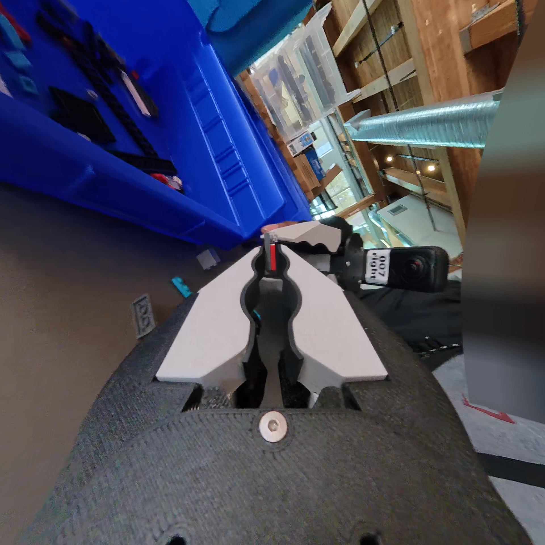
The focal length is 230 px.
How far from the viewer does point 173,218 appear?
0.519 feet

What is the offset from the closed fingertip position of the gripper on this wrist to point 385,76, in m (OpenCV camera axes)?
(1.988, -3.429, 3.867)

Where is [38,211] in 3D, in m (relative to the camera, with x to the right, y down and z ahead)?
(-0.126, -0.033, 0.123)

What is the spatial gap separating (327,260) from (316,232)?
0.191 feet

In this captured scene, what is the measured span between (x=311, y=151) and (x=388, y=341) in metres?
1.62

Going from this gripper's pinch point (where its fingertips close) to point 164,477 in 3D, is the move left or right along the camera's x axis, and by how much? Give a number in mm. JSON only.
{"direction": "left", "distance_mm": 21}

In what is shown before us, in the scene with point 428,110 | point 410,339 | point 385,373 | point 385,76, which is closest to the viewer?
point 385,373

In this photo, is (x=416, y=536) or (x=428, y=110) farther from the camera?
(x=428, y=110)

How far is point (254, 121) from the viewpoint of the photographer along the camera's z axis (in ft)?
1.66

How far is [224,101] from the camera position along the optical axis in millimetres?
264

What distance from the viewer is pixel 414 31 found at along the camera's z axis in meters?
2.68

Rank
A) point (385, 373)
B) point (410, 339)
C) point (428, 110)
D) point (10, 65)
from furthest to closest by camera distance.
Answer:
point (428, 110), point (410, 339), point (10, 65), point (385, 373)

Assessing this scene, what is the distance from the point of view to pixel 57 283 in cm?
11.6

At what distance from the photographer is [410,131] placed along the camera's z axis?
3.19 meters

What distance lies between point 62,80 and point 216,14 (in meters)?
0.29

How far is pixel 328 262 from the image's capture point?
0.832 ft

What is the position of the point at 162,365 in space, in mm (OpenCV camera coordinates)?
(-32, 27, 67)

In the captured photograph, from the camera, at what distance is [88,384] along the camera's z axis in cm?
10.8

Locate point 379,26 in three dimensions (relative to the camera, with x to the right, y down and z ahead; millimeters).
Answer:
(1945, -4489, 4173)

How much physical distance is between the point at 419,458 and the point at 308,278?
0.223ft

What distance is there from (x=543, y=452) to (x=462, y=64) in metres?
4.12

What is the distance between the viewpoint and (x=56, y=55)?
186 mm

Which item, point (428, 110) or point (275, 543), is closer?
point (275, 543)

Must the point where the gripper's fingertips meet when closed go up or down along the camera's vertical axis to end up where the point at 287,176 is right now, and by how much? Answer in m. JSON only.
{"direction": "up", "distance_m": 0.194}

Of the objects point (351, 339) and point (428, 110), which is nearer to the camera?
point (351, 339)

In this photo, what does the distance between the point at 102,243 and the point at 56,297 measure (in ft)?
0.15

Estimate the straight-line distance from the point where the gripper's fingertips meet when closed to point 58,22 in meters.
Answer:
0.28
